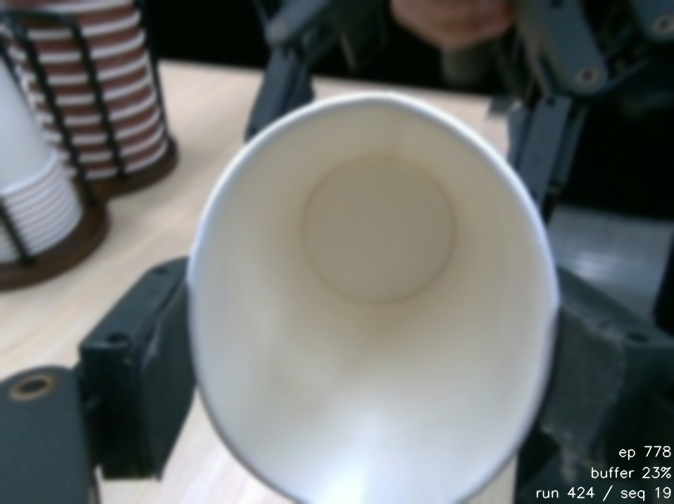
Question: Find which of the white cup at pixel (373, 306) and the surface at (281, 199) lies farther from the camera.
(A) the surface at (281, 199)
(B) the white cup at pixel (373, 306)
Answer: (B) the white cup at pixel (373, 306)

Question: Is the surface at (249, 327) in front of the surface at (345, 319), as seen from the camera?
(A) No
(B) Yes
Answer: (B) Yes

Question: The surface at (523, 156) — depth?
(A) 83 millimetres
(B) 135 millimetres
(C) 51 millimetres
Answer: (B) 135 millimetres

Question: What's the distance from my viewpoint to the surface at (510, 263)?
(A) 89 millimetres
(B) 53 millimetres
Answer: (A) 89 millimetres

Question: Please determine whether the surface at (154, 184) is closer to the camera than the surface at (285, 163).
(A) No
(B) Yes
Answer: (A) No

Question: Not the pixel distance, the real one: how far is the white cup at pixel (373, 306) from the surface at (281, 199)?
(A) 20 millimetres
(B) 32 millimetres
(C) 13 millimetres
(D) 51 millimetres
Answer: (D) 51 millimetres

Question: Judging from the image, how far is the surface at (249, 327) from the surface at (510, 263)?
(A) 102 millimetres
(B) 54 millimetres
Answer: (B) 54 millimetres

